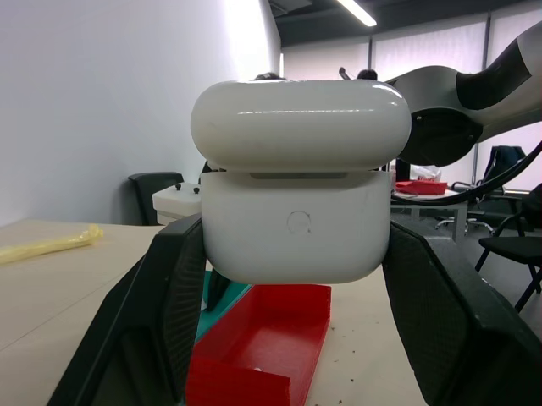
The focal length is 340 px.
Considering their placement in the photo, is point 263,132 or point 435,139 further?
point 435,139

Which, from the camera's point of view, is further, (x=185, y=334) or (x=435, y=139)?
(x=435, y=139)

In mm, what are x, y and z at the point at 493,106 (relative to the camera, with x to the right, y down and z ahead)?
(184, -81, 272)

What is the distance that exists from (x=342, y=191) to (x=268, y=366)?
0.256 meters

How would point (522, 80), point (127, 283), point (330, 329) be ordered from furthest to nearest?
1. point (330, 329)
2. point (522, 80)
3. point (127, 283)

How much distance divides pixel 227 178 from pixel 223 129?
15 mm

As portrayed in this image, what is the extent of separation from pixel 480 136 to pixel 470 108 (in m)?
0.032

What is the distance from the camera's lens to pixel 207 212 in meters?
0.088

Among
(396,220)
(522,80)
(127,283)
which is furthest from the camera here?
(522,80)

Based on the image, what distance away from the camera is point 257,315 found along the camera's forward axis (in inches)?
14.17

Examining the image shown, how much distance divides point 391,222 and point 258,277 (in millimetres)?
40

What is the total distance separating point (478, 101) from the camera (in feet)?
0.907

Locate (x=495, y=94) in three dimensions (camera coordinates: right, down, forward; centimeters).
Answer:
(18.4, -8.9, 26.8)

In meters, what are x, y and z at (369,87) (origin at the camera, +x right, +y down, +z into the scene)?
(0.023, -0.027, 0.076)

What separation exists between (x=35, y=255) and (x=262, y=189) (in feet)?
2.211

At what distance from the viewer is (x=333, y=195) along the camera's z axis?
84 millimetres

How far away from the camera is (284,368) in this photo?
29.1cm

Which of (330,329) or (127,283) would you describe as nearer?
(127,283)

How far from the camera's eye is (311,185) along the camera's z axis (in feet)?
0.278

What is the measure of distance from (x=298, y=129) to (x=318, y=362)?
0.289 metres

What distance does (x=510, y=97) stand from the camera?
0.263 m

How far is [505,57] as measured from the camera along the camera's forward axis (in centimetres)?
26.3

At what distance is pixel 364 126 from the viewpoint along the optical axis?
0.239ft
